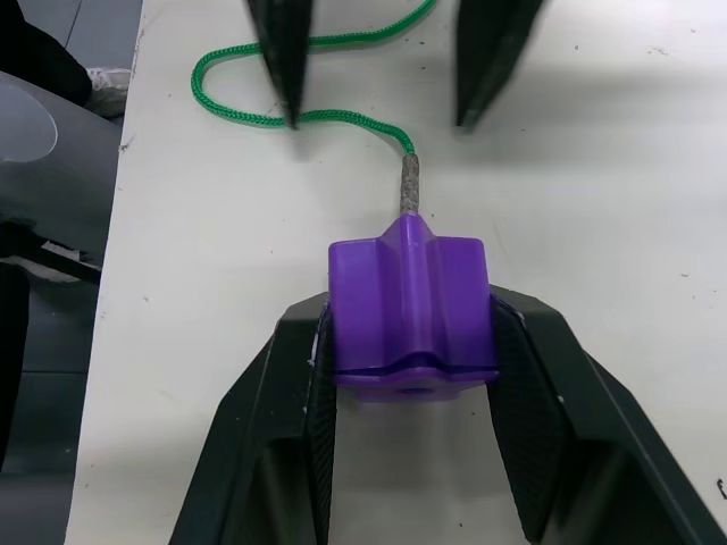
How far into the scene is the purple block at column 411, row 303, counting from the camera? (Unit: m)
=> 0.076 m
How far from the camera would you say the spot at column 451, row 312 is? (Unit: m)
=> 0.082 m
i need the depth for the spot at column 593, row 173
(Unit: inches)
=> 5.1 in
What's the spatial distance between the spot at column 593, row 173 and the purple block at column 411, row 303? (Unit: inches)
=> 3.4 in
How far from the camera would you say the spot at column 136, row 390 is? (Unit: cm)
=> 10.1 cm
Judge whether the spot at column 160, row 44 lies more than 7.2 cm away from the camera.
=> Yes
